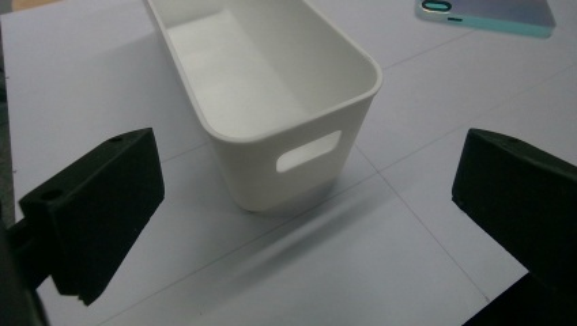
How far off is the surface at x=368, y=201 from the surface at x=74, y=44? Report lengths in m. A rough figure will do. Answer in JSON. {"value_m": 0.35}
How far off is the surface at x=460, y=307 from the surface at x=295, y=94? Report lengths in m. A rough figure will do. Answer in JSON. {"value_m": 0.20}
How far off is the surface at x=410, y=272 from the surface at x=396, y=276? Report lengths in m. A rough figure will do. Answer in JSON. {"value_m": 0.01}
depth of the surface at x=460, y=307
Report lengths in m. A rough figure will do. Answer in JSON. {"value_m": 0.18}
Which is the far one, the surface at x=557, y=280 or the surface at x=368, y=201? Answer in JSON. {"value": "surface at x=368, y=201"}
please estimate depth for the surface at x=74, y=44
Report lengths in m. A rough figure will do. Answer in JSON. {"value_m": 0.32}
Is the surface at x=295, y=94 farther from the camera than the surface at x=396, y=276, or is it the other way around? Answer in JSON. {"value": "surface at x=295, y=94"}
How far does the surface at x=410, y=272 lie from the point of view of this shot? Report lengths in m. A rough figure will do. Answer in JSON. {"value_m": 0.19}
